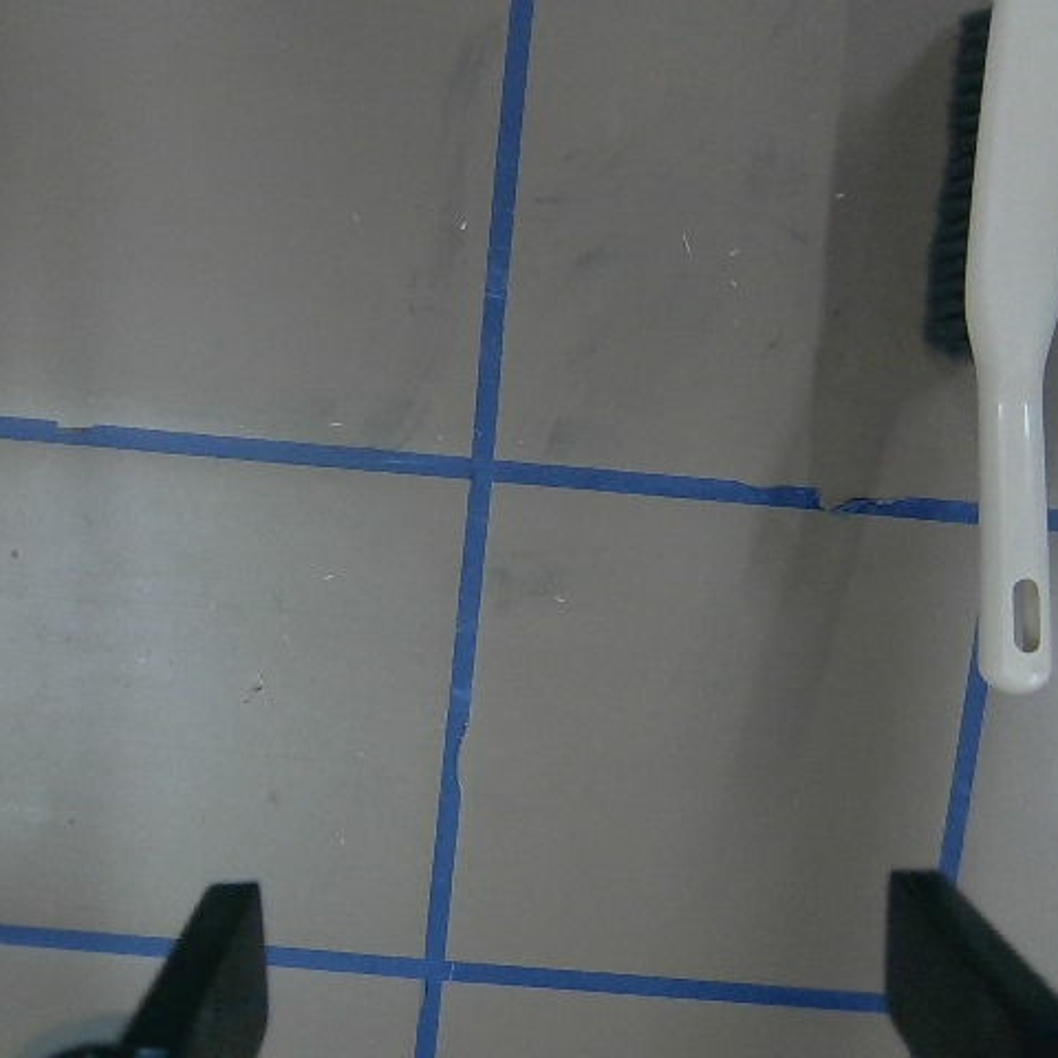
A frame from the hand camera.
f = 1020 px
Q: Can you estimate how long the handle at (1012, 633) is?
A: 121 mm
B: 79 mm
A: A
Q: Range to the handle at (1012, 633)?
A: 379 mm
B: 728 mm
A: A
